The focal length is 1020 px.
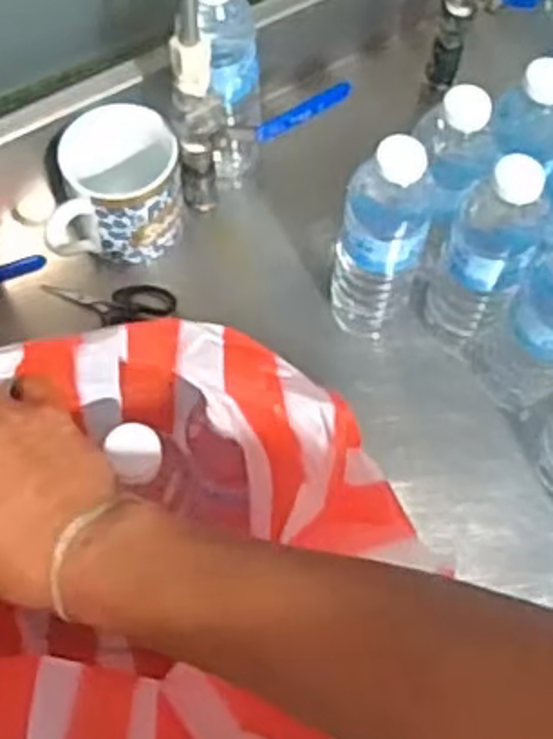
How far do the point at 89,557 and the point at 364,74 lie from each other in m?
0.61

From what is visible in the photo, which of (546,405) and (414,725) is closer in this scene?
(414,725)

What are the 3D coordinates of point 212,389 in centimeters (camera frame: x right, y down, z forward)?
(-3.5, 1.0, 55.1)

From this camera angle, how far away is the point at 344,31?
90.2 centimetres

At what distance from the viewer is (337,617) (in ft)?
1.30

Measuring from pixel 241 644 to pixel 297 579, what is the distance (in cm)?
3.6

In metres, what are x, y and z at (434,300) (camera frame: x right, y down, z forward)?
(0.123, -0.054, 0.798)

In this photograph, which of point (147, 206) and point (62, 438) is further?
point (147, 206)

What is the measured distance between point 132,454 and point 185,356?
60mm

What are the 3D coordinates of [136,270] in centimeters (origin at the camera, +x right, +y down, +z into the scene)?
(-11.8, -8.4, 84.9)

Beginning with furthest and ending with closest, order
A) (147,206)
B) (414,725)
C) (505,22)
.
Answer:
(505,22) → (147,206) → (414,725)

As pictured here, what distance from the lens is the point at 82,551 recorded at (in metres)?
0.46

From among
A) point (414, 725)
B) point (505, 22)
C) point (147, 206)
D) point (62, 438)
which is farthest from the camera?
point (505, 22)

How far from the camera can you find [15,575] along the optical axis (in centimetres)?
48.0

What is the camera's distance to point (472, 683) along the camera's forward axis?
0.36 m

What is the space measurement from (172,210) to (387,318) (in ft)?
0.63

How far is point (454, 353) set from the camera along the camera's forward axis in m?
0.80

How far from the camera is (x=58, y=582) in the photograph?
460 mm

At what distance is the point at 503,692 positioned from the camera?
35.9 centimetres

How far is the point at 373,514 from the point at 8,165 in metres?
0.47

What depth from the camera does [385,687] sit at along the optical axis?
381 mm

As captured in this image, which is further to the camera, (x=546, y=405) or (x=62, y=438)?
(x=546, y=405)

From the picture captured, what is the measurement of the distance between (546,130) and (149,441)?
34.9 cm
